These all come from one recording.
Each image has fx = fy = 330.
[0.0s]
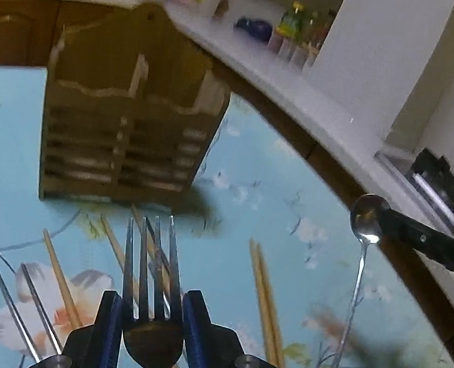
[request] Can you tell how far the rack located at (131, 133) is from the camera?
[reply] 0.256 meters
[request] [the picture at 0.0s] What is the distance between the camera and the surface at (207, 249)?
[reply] 0.316 meters
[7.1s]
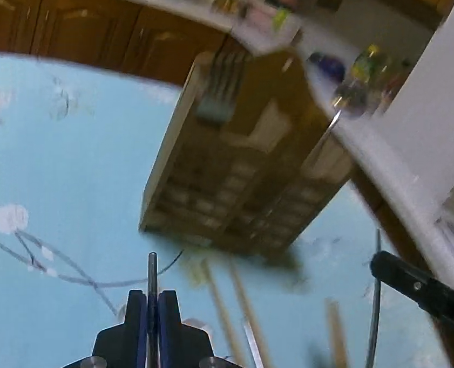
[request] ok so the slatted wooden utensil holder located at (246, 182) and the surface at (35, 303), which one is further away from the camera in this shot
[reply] the slatted wooden utensil holder located at (246, 182)
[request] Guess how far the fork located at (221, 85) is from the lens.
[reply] 0.243 meters
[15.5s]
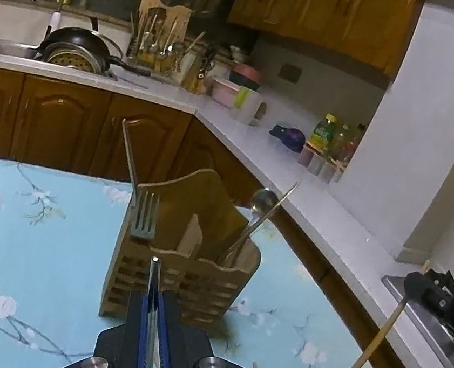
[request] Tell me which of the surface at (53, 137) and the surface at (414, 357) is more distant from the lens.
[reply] the surface at (53, 137)
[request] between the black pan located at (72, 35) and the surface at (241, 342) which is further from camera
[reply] the black pan located at (72, 35)
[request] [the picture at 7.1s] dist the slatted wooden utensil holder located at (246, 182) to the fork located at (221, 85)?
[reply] 0.087 meters
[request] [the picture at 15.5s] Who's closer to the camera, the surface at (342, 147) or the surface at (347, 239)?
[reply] the surface at (347, 239)
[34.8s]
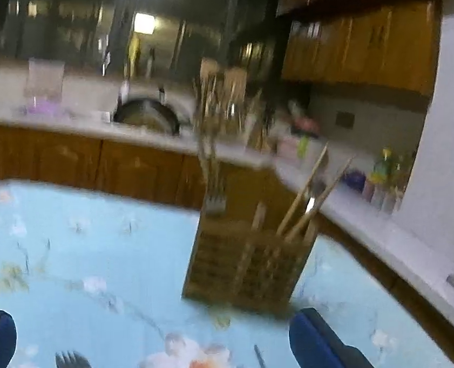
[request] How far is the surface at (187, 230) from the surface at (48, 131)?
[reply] 0.970 meters
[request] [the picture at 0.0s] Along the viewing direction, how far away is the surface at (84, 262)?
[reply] 0.254 meters
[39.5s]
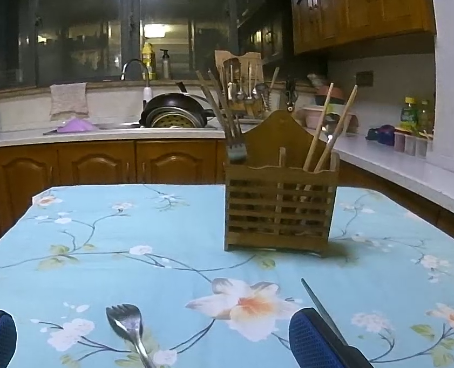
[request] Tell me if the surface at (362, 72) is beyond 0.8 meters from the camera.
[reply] yep
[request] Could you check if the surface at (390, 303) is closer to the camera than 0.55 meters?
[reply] yep
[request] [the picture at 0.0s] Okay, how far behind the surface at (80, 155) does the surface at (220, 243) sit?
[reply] 0.073 meters
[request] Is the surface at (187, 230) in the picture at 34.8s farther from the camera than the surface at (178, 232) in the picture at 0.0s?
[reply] yep
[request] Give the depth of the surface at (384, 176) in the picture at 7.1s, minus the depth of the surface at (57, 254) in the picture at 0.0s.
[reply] 0.362 meters
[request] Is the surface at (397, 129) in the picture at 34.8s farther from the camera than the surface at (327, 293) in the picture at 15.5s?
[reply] yep
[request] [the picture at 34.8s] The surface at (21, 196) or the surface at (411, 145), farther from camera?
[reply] the surface at (411, 145)
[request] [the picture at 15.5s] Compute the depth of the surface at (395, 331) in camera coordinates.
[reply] 0.494 meters
